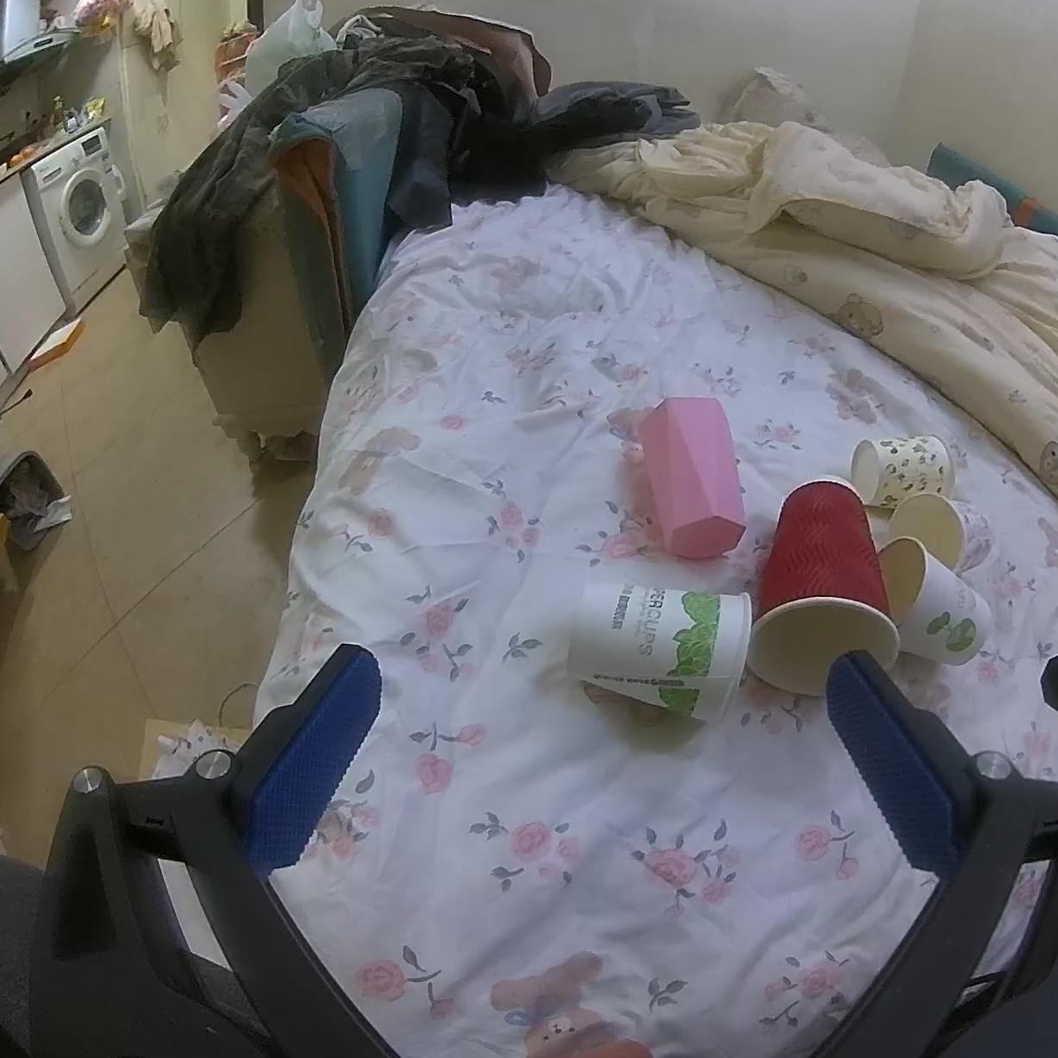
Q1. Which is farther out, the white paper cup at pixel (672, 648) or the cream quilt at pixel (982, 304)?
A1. The cream quilt is farther.

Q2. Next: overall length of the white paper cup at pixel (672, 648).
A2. Around 8.2 cm long.

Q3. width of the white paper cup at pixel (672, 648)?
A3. Maybe 5.7 cm.

